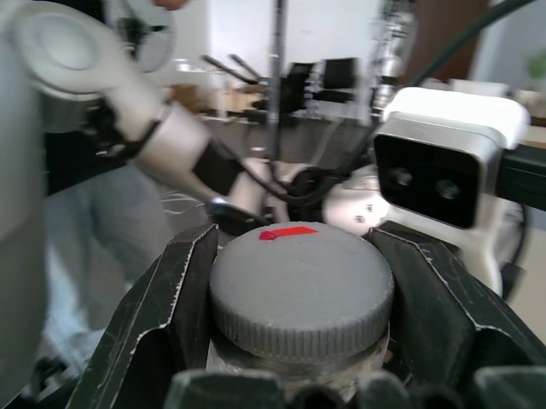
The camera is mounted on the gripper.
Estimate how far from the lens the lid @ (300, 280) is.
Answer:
80mm
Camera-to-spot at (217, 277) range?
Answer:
81mm
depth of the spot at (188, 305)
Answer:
68mm
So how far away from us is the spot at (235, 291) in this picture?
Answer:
76mm
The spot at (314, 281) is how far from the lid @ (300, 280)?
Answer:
3mm
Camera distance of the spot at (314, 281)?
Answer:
79mm
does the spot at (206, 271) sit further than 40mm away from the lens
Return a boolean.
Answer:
true
